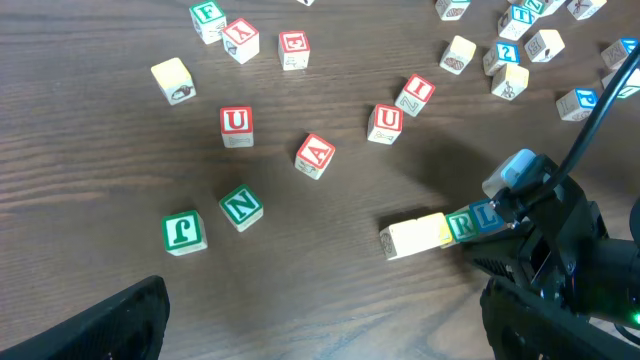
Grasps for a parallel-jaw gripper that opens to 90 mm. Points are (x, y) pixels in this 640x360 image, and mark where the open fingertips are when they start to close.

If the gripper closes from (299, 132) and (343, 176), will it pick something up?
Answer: Yes

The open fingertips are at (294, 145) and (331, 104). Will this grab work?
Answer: No

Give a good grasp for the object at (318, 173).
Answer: [[292, 148], [334, 175]]

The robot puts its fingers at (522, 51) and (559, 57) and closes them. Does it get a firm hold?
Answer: Yes

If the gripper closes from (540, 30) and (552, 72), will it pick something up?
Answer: Yes

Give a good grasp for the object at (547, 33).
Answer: [[518, 50], [562, 54]]

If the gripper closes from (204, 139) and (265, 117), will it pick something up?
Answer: Yes

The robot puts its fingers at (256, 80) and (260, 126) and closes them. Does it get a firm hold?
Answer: No

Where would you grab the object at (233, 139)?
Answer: [[212, 133], [263, 130]]

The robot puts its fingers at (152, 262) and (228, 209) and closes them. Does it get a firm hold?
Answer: No

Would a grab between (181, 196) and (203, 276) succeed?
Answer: Yes

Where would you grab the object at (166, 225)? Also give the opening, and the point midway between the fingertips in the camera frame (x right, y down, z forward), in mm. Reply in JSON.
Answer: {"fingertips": [[157, 243], [217, 229]], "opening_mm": 52, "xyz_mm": [-121, 50, 292]}

